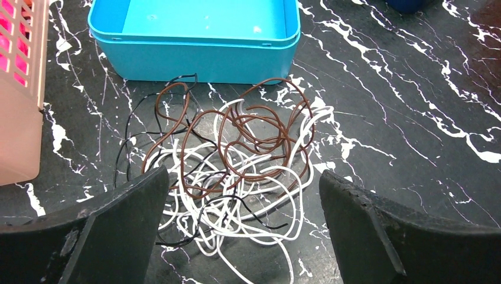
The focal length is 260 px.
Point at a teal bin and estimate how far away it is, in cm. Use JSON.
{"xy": [225, 39], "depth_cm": 21.2}
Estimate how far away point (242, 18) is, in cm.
29.7
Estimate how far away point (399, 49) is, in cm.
29.4
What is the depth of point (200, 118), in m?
0.246
